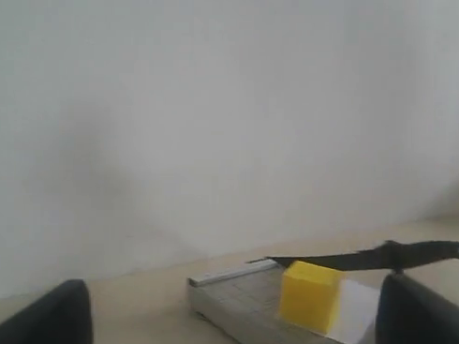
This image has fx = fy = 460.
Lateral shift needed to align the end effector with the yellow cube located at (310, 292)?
right 8.6 cm
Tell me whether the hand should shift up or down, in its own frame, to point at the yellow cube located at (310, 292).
down
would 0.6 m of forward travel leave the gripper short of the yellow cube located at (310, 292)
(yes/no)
no
